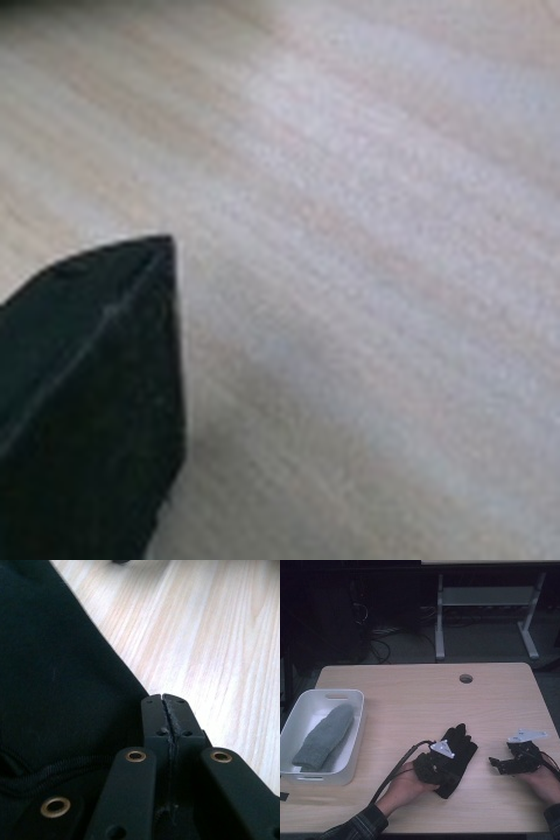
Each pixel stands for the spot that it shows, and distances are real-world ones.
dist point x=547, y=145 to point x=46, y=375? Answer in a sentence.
Point x=547, y=145 and point x=46, y=375 are 6.8 cm apart.

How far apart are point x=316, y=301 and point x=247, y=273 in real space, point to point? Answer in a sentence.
Measured in 3D, the distance from point x=316, y=301 to point x=247, y=273 is 0.8 cm.

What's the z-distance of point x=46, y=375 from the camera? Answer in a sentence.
Point x=46, y=375 lies at roughly 7.1 cm from the camera.

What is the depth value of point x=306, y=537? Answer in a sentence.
Along the camera's viewing axis, point x=306, y=537 is 10.5 cm out.

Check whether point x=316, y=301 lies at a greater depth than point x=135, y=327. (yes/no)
Yes

